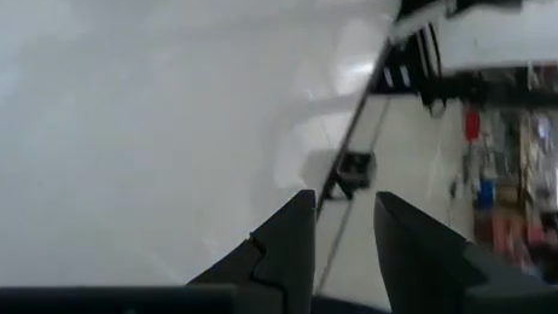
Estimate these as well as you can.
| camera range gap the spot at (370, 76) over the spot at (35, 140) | 10.8 inches. |
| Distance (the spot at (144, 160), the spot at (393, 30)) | 15.8 inches. |
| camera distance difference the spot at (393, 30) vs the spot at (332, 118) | 3.6 inches. |
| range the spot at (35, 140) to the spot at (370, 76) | 15.0 inches. |
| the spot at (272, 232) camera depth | 3.1 inches. |
